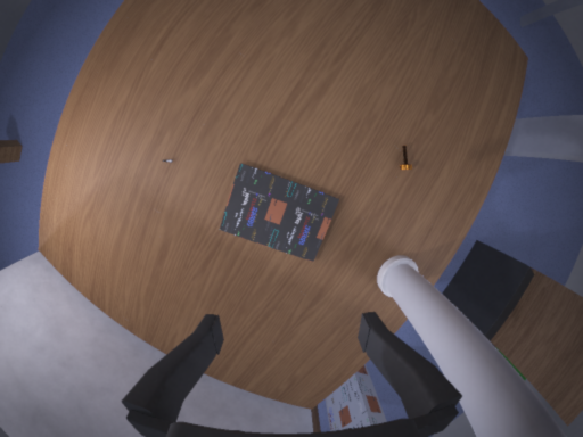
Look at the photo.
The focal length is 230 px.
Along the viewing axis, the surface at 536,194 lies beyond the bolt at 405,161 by 96cm.
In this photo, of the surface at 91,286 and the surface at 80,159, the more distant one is the surface at 91,286.
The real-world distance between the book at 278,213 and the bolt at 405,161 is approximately 25cm.
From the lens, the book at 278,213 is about 40cm away.
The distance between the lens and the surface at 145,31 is 31cm.
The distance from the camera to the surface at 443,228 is 43cm.
